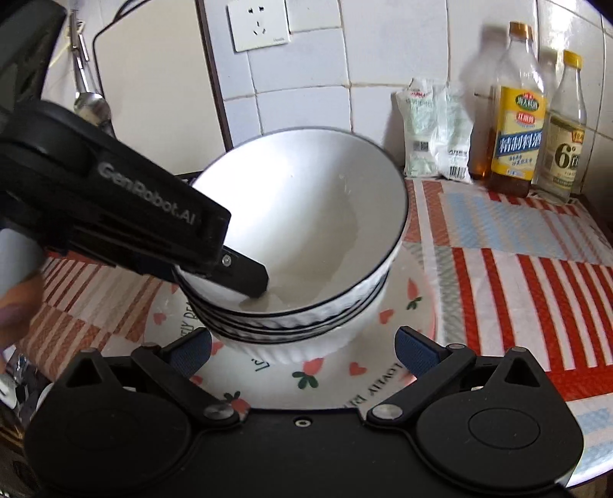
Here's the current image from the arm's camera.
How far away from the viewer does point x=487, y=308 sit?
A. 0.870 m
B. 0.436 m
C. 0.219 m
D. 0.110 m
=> C
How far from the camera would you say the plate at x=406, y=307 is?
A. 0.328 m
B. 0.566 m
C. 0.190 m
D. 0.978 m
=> C
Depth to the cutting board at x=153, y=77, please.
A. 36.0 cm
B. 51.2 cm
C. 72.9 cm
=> A
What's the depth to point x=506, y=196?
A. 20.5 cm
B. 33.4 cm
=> B
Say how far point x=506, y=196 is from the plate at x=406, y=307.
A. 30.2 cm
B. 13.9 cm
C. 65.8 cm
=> A
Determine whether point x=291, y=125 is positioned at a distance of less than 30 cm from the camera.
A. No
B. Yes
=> A
